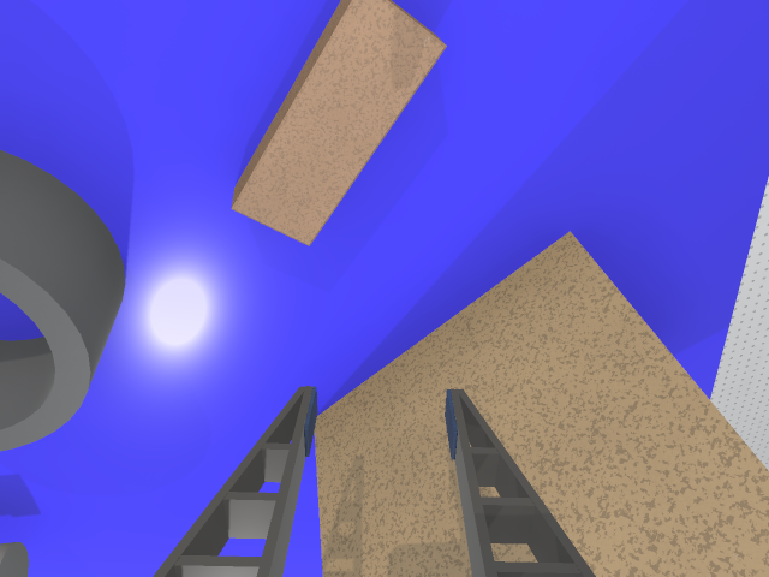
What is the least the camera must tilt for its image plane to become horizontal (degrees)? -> 38°
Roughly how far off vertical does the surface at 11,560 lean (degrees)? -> 0°
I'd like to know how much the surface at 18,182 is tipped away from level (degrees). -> 90°
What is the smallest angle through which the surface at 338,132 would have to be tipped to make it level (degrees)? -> 0°
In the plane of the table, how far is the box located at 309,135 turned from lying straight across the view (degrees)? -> 55°
